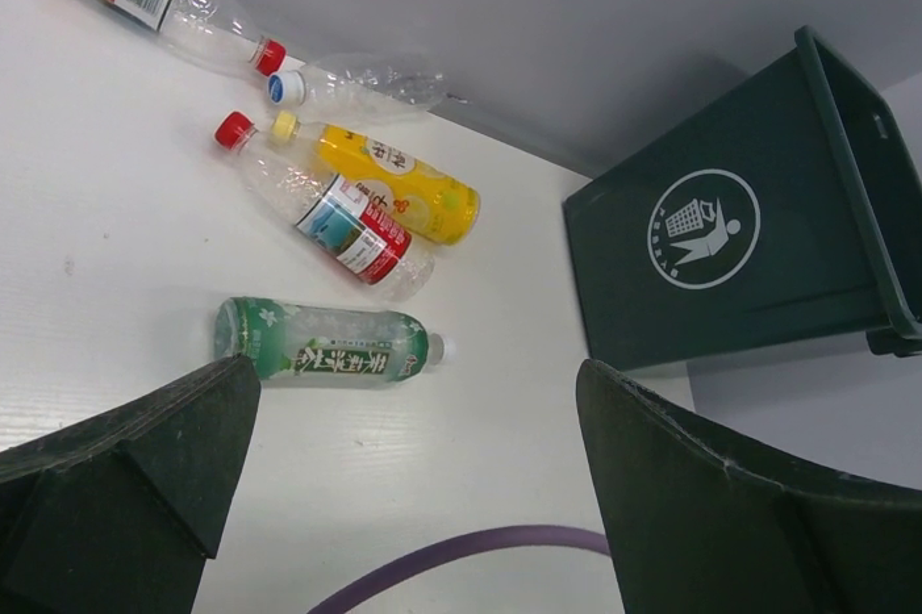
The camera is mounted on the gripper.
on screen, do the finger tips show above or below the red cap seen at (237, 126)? Below.
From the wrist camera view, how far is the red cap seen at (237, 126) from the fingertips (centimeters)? 40.7 cm.
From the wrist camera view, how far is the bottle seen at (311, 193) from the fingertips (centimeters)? 38.2 cm.
